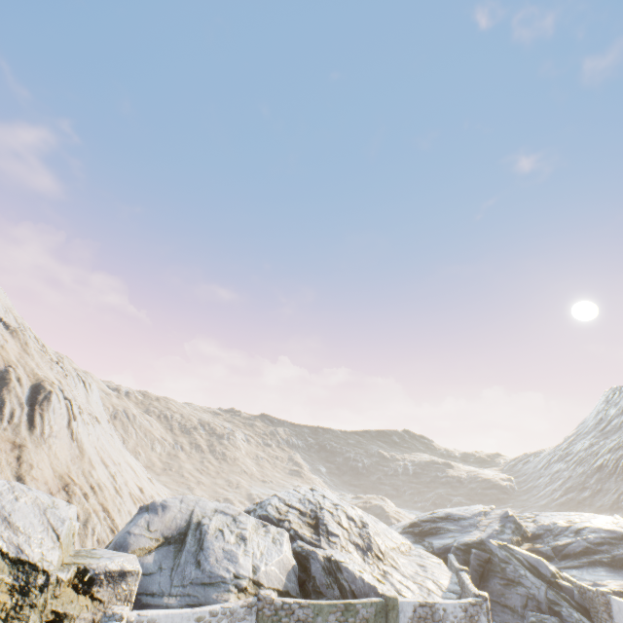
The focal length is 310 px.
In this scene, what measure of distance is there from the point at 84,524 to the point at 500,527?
37480mm

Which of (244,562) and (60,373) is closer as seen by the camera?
(244,562)

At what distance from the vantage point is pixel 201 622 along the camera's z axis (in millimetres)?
12172

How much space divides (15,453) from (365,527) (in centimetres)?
3042

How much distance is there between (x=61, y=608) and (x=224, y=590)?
617 cm

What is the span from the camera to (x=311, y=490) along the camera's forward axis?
99.7 ft

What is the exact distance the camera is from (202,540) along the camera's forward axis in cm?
1633

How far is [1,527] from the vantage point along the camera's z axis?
34.8 feet

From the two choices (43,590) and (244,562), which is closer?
(43,590)

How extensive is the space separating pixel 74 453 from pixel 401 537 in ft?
112

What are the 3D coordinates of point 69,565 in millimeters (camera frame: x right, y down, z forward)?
(-9003, 9438, 11594)

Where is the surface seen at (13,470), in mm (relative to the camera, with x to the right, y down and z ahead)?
(-24290, 12957, 25359)

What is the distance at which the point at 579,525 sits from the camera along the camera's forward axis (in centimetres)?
3162

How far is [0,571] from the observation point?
976cm

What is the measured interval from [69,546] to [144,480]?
37.3m

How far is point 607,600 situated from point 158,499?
29.7 m

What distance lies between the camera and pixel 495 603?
23.0 meters

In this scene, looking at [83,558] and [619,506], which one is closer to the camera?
[83,558]

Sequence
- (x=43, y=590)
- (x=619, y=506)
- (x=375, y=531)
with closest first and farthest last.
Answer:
1. (x=43, y=590)
2. (x=375, y=531)
3. (x=619, y=506)

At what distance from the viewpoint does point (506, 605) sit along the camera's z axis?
22.5m

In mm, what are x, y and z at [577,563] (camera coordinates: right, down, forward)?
(23491, 22202, 27484)

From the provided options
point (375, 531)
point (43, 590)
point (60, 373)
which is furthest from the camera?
point (60, 373)

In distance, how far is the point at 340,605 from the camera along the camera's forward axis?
14.5 m
